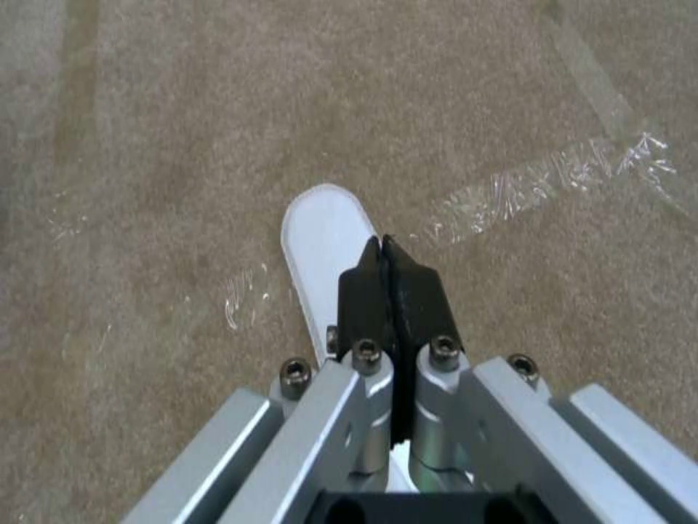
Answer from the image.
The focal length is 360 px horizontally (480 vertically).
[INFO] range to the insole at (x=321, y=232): 33.9 cm
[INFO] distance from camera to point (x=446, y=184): 36.7 cm
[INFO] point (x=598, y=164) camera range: 37.8 cm
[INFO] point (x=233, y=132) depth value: 39.0 cm
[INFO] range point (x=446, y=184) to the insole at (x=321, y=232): 13.6 cm
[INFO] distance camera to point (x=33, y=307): 31.5 cm
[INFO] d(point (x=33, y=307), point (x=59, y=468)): 11.6 cm
